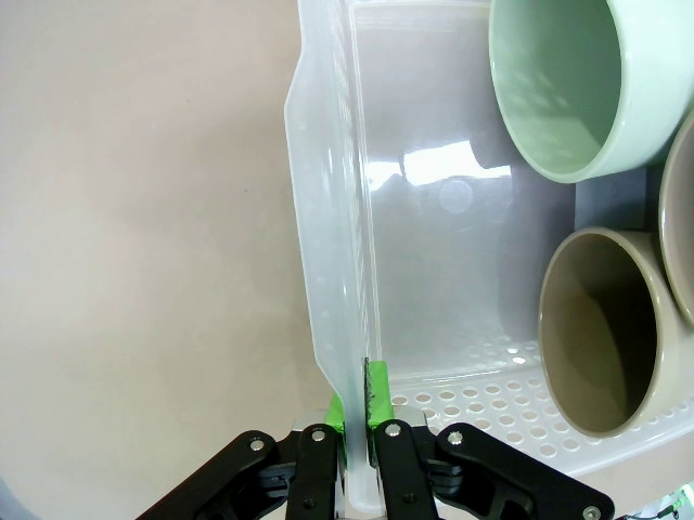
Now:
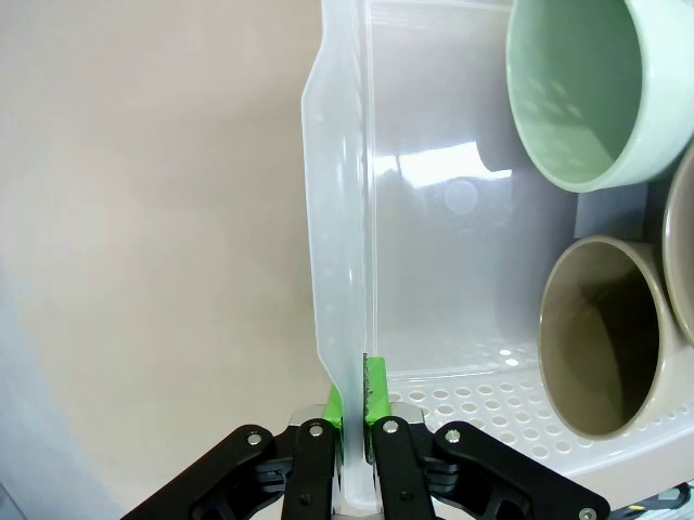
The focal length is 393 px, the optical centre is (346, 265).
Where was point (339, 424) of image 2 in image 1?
on the gripper
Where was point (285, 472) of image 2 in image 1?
on the gripper
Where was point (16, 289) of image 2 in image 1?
out of view
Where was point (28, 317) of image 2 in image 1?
out of view
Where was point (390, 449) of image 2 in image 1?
on the gripper
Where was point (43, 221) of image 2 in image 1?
out of view
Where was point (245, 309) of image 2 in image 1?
[21, 331]
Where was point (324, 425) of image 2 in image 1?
on the gripper
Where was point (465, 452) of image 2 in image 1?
on the gripper
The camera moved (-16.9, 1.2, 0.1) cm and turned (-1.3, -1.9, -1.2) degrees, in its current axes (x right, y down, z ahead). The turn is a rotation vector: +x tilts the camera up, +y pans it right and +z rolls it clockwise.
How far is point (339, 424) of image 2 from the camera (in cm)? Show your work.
Match in image 1: it moves with the camera, so can't triangulate
Estimated depth ≈ 10.7 cm
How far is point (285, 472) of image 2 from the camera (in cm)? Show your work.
Match in image 1: it moves with the camera, so can't triangulate
Estimated depth ≈ 9.5 cm
